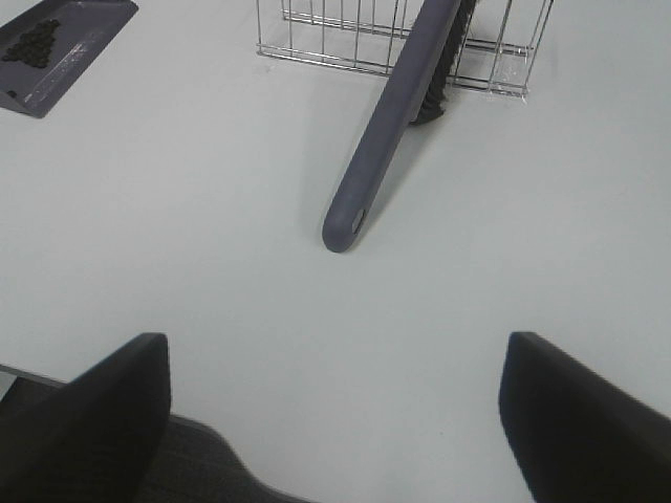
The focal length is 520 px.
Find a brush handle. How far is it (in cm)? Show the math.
Position in the image: (382, 147)
Edge pixels: (372, 114), (405, 130)
Span in the image = √((405 − 372)² + (130 − 114)²) = 37 px
True span ≈ 3.0 cm
Depth = focal length × true span / span in the image = 520 × 3.0 / 37 = 42.2 cm
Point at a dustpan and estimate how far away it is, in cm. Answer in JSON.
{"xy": [79, 46], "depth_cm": 58.7}
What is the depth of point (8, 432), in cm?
7.6
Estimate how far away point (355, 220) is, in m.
0.41
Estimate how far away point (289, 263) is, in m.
0.41
